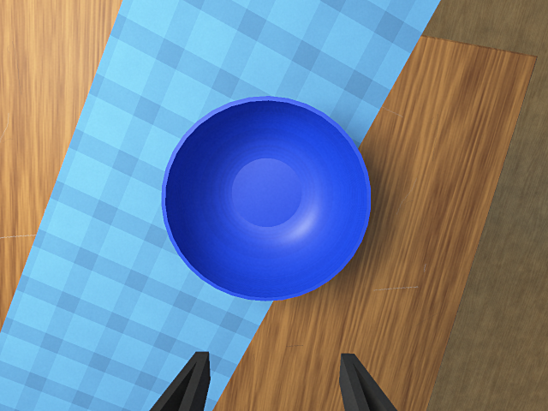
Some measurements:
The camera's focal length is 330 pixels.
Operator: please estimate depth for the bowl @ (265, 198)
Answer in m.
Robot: Depth: 0.297 m.
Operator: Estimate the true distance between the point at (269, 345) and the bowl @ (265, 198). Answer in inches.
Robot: About 6.2 in apart.
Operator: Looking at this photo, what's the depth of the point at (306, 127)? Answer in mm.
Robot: Approximately 259 mm.
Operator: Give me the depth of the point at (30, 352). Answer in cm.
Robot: I'd estimate 33.2 cm.
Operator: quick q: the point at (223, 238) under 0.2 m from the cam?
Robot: no
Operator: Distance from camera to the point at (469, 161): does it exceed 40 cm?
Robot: no
